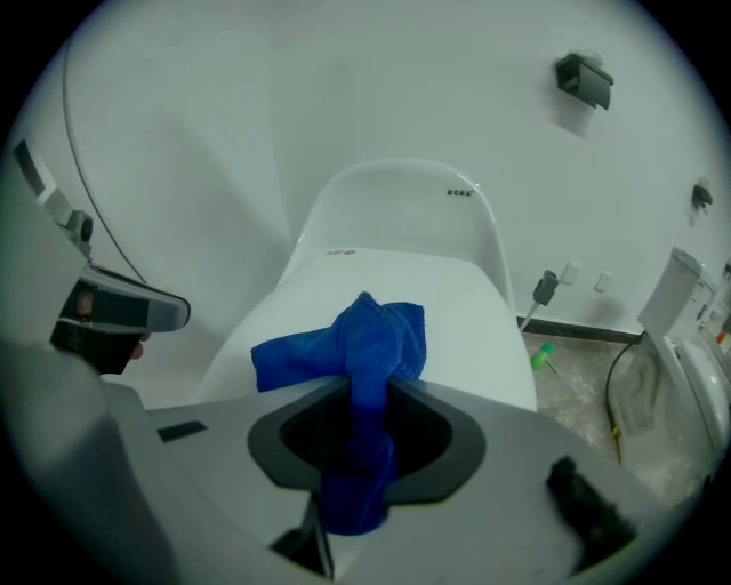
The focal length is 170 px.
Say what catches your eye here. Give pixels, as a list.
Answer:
- lid (400, 297)

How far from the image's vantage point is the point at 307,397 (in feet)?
0.230

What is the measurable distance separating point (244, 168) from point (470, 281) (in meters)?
0.782

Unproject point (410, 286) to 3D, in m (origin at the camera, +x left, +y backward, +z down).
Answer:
(-0.060, -0.245, -0.005)

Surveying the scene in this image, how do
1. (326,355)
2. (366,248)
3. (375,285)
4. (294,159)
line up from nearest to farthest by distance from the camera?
1. (326,355)
2. (375,285)
3. (366,248)
4. (294,159)

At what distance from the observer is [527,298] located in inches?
23.84

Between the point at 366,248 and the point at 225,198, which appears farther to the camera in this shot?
the point at 225,198

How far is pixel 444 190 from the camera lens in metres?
0.293

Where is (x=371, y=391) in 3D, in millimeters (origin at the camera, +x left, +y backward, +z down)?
(-2, -94, 60)

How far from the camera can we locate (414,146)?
44.7 centimetres

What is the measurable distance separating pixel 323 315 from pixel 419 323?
0.133 meters

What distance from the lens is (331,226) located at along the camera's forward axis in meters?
0.348

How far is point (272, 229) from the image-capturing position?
26.70 inches

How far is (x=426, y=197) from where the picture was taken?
1.007ft

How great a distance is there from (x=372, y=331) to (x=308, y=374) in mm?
61

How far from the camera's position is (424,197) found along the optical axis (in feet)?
1.010

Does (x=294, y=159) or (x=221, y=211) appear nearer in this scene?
(x=221, y=211)

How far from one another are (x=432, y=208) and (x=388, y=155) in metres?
0.338
